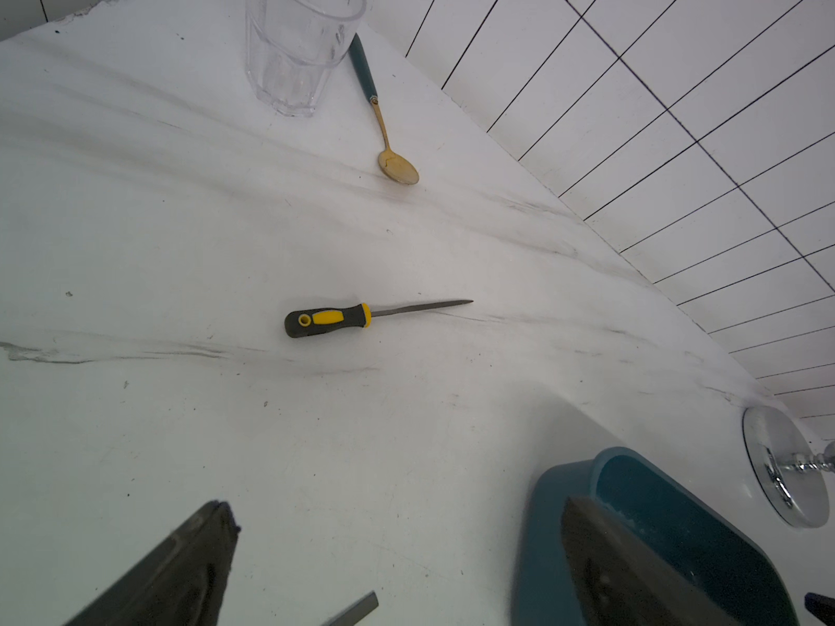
Q1. The gold spoon at column 395, row 166: how far in front of the fingers, along the direction the hand points in m? Digits only.
A1. 0.293

Q2. In the left-right direction, how far is the gold spoon at column 395, row 166 from the fingers in m?
A2. 0.011 right

Q3. For alignment with the gold spoon at column 395, row 166, how much vertical motion in the tool frame does the gripper need in m?
A3. 0.055 up

